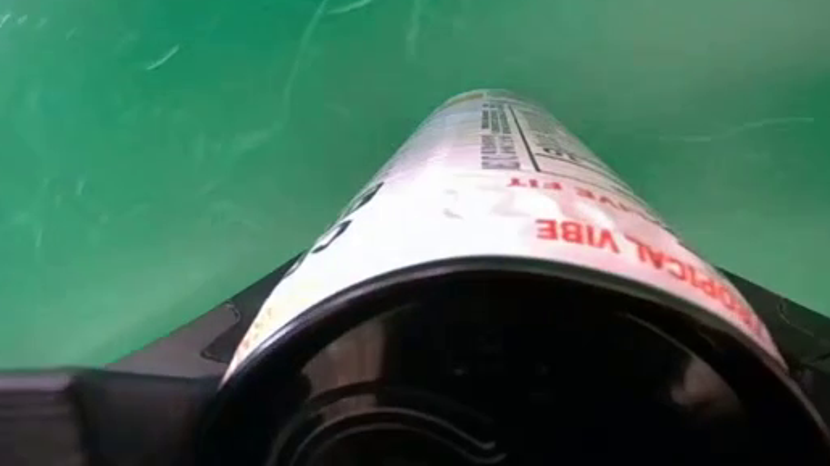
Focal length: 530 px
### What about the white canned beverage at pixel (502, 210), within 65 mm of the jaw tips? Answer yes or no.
Yes

